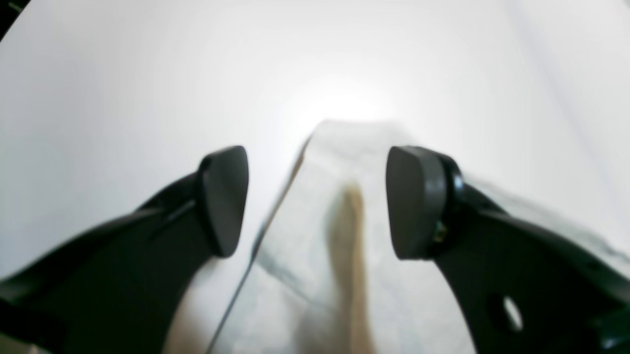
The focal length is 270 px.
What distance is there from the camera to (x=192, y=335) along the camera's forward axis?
0.141 metres

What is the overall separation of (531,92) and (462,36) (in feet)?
0.228

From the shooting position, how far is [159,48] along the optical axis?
0.163 metres

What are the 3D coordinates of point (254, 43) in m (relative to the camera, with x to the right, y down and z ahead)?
(-0.043, -0.090, 0.175)

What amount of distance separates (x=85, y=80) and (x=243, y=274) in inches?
5.70

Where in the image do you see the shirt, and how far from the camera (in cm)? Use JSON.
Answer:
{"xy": [344, 162], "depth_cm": 17.2}

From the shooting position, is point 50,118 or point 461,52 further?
point 461,52

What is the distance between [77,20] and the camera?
0.158 meters

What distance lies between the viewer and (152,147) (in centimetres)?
15.4

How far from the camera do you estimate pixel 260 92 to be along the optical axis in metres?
0.170

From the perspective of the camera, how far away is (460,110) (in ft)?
0.631

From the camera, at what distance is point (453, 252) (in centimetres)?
7.6

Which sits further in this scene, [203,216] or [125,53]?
[125,53]

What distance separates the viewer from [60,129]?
147mm

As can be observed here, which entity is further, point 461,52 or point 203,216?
point 461,52

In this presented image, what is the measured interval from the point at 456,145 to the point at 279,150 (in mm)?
123

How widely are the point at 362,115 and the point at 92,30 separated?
17.4 cm

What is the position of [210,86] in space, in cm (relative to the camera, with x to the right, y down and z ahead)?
(-6.8, -5.8, 16.5)
